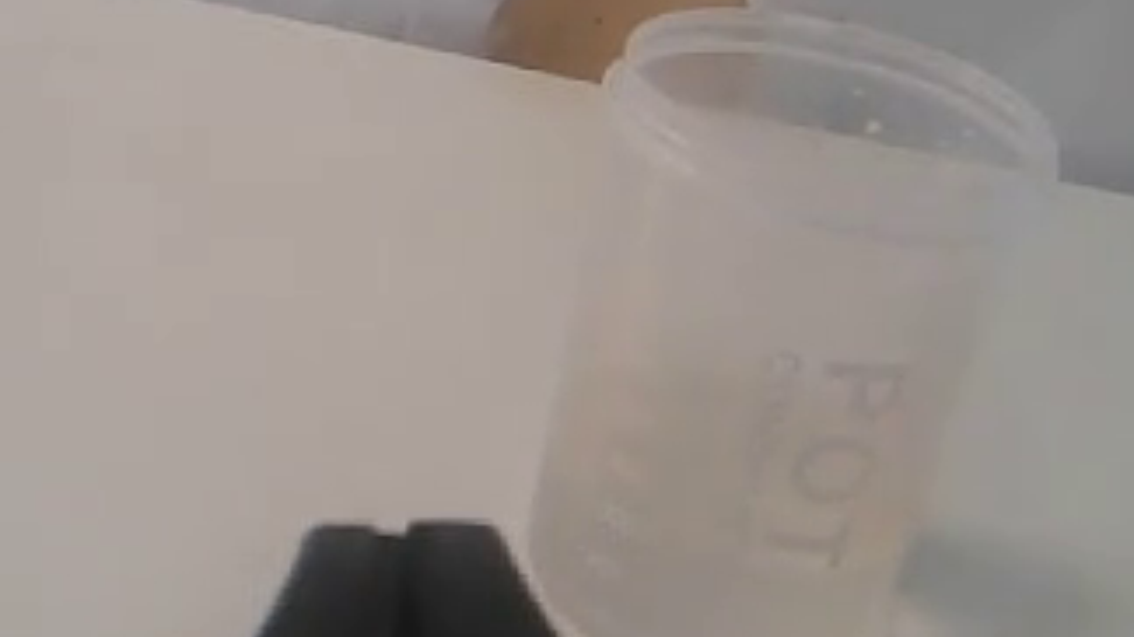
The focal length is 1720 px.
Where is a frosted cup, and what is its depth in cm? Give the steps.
Location: (824, 187)
Opposite edges: (583, 286), (947, 420)
Span in the image = √((947 − 583)² + (420 − 286)²) = 388 px
Real span ≈ 8.6 cm
Distance = focal length × real span ÷ span in the image = 1720 × 8.6 ÷ 388 = 38.1 cm
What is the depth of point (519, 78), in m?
0.737
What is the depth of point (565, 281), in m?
0.581
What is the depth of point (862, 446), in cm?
38.4
